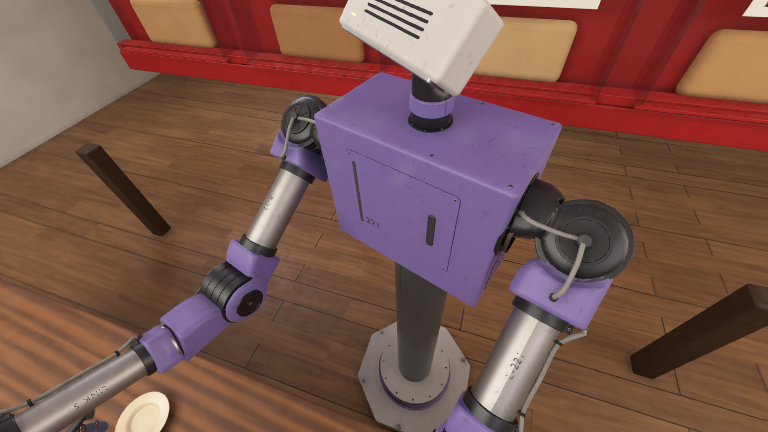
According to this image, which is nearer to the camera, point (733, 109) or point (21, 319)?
point (21, 319)

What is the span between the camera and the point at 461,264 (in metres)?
0.53

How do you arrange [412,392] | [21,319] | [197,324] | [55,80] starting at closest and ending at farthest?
[197,324]
[21,319]
[412,392]
[55,80]

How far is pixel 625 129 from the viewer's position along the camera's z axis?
5.444ft

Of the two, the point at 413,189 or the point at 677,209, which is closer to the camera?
the point at 413,189

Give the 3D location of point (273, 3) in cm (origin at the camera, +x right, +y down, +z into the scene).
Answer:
(-66.3, -127.6, 190.2)

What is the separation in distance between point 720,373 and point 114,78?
552.1cm

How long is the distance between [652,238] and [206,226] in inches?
117.71

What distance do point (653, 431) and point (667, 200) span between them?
158.7cm

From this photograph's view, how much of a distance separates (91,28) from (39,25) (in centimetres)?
43.3

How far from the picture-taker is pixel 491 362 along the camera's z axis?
1.473 ft

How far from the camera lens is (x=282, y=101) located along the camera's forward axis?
133.91 inches

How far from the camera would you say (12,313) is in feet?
3.30

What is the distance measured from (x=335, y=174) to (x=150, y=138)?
10.913 feet

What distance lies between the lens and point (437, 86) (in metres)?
0.32

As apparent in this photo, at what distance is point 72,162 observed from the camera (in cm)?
284.1

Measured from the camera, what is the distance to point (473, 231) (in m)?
0.46

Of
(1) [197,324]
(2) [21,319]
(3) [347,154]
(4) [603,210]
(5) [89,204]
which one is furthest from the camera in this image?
(5) [89,204]

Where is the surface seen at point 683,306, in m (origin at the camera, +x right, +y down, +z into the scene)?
(1.626, 0.491, 1.720)

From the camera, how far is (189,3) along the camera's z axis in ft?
6.64

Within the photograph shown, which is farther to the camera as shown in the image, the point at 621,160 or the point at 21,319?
the point at 621,160

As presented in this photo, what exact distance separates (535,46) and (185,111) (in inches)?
132.75

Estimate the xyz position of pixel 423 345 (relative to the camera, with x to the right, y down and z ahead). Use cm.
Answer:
(13.3, 43.5, 106.4)
